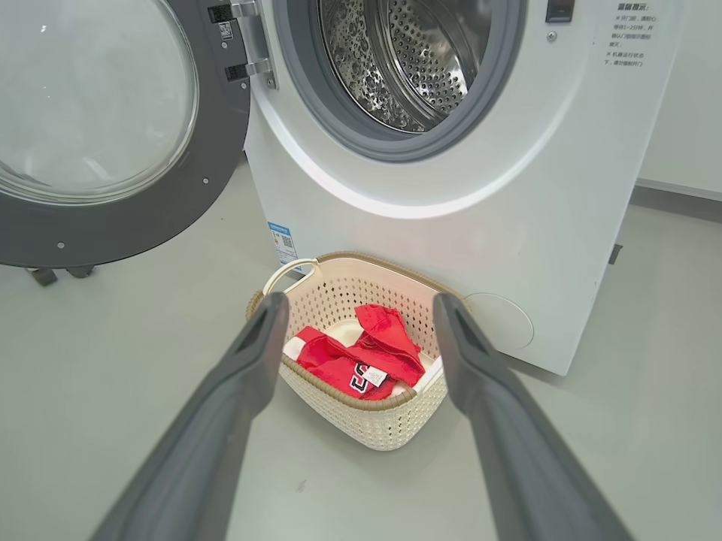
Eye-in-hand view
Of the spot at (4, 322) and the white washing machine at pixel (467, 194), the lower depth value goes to the white washing machine at pixel (467, 194).
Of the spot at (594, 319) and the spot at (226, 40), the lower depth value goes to the spot at (226, 40).
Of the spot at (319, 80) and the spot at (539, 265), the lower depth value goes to the spot at (539, 265).
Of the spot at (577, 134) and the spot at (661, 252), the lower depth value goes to the spot at (577, 134).
